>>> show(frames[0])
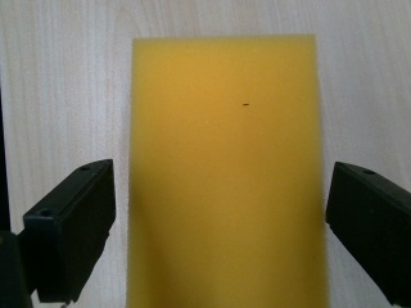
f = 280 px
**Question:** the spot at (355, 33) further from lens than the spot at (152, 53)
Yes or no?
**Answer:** Yes.

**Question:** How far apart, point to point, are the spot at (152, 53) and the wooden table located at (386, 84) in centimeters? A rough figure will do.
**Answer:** It's about 11 centimetres.

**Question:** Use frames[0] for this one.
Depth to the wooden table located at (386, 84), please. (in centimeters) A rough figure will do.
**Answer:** Its depth is about 14 centimetres.

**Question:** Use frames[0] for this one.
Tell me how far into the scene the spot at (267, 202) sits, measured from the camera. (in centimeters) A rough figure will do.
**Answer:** Looks like 7 centimetres.

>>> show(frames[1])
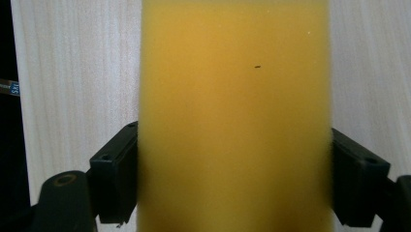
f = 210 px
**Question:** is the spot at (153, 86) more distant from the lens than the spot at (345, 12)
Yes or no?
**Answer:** No.

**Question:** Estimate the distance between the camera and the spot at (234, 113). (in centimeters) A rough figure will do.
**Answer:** The depth is 7 centimetres.

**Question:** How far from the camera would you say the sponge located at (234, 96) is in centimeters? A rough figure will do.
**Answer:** 7 centimetres, roughly.

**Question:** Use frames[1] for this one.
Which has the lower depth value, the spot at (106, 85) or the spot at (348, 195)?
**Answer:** The spot at (348, 195) is closer to the camera.

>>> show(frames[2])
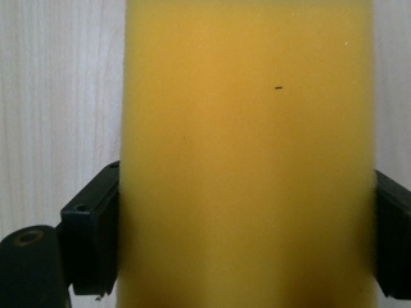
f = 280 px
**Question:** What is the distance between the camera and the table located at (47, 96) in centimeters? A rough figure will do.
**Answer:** The camera is 13 centimetres from the table located at (47, 96).

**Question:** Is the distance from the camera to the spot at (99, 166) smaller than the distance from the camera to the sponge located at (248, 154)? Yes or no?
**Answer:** No.

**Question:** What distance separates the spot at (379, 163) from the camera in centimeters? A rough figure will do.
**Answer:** Somewhere near 13 centimetres.

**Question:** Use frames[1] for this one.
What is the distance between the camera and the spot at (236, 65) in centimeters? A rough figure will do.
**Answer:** Approximately 7 centimetres.

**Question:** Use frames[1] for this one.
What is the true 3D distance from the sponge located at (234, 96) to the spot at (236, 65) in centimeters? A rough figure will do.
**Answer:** They're about 1 centimetre apart.

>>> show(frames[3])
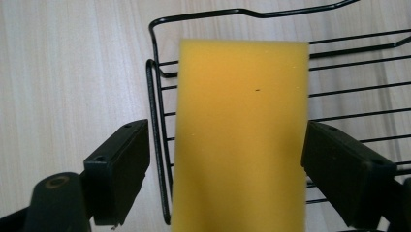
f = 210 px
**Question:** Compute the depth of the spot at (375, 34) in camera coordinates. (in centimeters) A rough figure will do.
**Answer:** Approximately 17 centimetres.

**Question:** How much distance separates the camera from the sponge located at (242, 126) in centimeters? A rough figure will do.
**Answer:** Around 11 centimetres.

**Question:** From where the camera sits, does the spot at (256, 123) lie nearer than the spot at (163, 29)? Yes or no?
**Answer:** Yes.

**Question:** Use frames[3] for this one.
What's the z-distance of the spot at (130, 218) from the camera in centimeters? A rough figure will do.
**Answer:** The spot at (130, 218) sits about 18 centimetres away.

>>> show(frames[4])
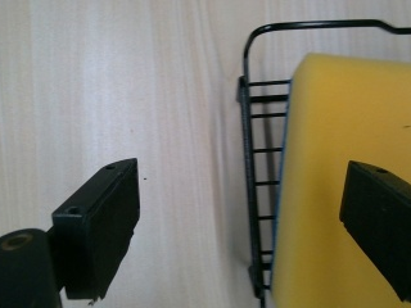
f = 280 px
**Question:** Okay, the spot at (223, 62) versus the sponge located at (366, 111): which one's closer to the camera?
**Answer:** The sponge located at (366, 111) is nearer.

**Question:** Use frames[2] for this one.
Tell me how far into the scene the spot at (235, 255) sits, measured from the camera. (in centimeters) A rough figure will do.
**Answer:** The spot at (235, 255) sits about 6 centimetres away.

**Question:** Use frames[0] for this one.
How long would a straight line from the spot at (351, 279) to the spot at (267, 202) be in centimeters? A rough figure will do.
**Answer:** That's roughly 9 centimetres.

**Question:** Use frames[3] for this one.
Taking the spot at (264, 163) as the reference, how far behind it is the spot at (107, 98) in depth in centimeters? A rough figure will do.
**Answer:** 7 centimetres, approximately.

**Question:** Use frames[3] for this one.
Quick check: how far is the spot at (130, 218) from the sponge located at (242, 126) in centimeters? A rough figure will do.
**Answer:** Best guess: 13 centimetres.

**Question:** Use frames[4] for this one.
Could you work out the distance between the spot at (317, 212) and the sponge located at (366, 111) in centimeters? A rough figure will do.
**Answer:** The distance is about 5 centimetres.

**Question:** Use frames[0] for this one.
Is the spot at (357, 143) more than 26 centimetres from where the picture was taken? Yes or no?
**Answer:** No.

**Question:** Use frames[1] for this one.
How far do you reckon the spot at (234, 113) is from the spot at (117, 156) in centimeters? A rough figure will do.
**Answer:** My estimate is 4 centimetres.

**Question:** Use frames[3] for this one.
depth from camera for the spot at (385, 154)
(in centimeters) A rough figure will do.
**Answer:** It's about 17 centimetres away.

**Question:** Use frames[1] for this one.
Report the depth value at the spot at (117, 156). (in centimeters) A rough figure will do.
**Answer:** I'd say 6 centimetres.

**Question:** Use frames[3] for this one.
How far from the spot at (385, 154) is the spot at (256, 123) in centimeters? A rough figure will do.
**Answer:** I'd say 14 centimetres.

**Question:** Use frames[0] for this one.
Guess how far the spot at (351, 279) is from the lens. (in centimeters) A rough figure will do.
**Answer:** That's 13 centimetres.

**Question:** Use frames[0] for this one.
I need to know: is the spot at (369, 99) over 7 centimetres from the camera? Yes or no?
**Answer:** Yes.

